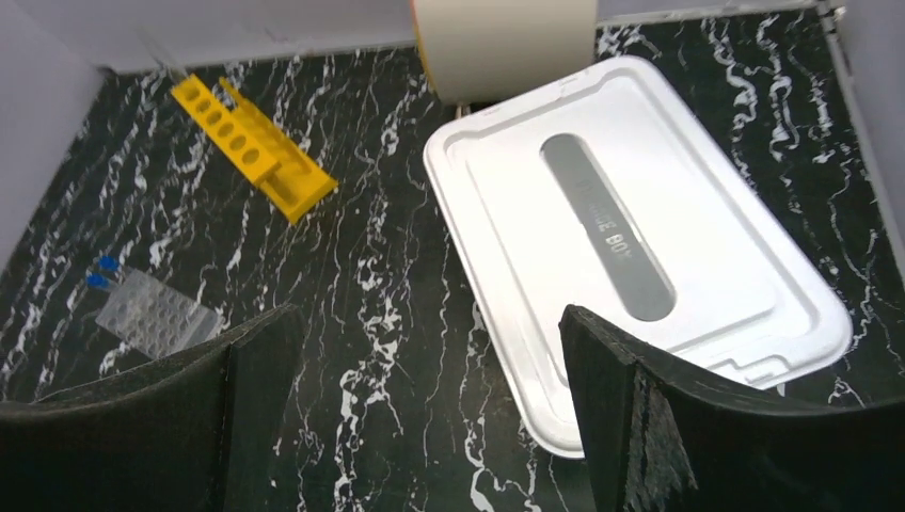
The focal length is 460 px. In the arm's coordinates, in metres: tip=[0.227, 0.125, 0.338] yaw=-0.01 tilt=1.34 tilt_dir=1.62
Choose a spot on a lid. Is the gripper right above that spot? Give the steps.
Lid: pixel (607, 218)
Going straight down, the gripper lands at: (521, 427)
Offset right in the image ≈ 0.088 m
Offset up in the image ≈ 0.131 m
Image right, in the arm's axes = (cos(yaw), sin(yaw)) = (cos(-0.01), sin(-0.01)) = (1.000, -0.010)
Image up, in the arm's axes = (-sin(yaw), cos(yaw)) = (0.010, 1.000)
Move = offset right * image right + offset up * image up = 0.088 * (1.000, -0.010) + 0.131 * (0.010, 1.000) = (0.089, 0.130) m
Goal = tip + move = (0.227, 0.125) + (0.089, 0.130) = (0.316, 0.255) m
Distance to move = sqrt(0.089^2 + 0.130^2) = 0.158 m
Lined up (within 0.02 m)? 0.158 >= 0.02, so no
